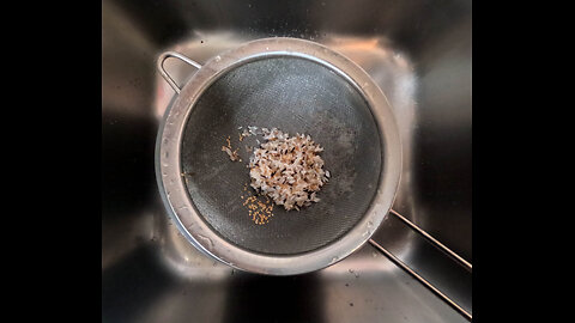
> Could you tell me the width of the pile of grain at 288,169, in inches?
Around 2.6 in.
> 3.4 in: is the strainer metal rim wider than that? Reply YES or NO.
YES.
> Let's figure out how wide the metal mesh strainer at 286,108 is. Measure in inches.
Around 7.8 in.
